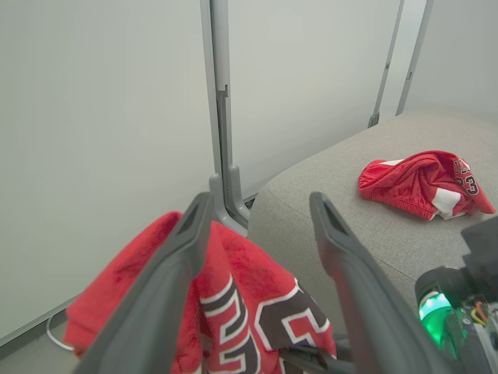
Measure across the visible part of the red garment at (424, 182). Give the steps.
Real span ≈ 11.4 cm
Edges: (421, 152), (429, 219)
Span in the image = √((429 − 421)² + (219 − 152)²) = 67 px
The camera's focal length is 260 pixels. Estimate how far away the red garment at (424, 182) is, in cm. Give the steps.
Distance = focal length × real span ÷ span in the image = 260 × 11.4 ÷ 67 = 44.2 cm
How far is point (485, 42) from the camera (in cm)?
103.6
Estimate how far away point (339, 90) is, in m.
1.139
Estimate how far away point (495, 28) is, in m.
0.998
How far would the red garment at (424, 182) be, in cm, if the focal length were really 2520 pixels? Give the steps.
Distance = focal length × real span ÷ span in the image = 2520 × 11.4 ÷ 67 = 428.8 cm
